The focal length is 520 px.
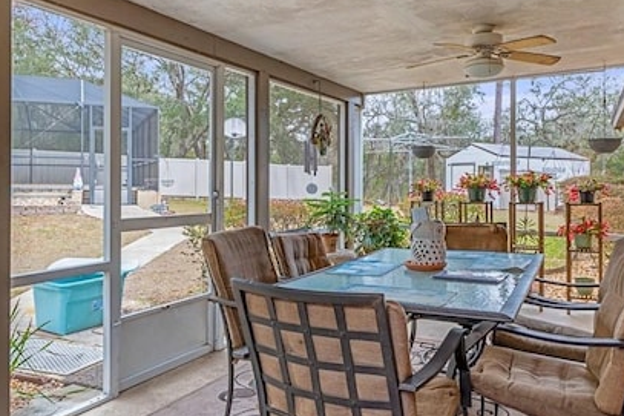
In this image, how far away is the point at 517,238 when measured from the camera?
5603 mm

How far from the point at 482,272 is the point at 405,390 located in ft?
5.17

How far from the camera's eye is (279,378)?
68.4 inches

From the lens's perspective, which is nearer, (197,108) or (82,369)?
(82,369)

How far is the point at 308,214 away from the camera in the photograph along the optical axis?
5.38 meters

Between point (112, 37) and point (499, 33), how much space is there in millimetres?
2689

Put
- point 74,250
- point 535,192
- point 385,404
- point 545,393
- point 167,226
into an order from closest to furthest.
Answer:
1. point 385,404
2. point 545,393
3. point 74,250
4. point 167,226
5. point 535,192

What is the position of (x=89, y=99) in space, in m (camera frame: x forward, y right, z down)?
(3.07, -1.32, -0.65)

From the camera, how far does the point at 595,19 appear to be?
11.8 feet

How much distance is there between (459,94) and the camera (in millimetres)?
5941

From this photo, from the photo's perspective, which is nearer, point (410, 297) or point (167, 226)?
point (410, 297)

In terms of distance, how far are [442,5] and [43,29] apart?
2.39 meters

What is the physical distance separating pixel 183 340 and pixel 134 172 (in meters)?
1.28

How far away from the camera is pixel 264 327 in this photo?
169 cm

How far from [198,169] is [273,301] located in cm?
248

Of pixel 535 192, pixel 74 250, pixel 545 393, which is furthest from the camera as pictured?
pixel 535 192

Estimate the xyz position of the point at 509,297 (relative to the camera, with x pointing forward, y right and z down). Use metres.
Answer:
(2.32, 0.86, 0.39)

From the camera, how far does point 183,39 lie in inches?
143

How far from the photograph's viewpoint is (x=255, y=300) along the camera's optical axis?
1676 millimetres

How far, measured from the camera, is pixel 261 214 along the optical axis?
450 cm

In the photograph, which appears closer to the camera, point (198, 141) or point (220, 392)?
point (220, 392)

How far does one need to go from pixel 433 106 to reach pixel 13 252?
4.73 meters

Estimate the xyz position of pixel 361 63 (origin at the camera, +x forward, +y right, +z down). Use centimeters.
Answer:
(490, 46, -136)
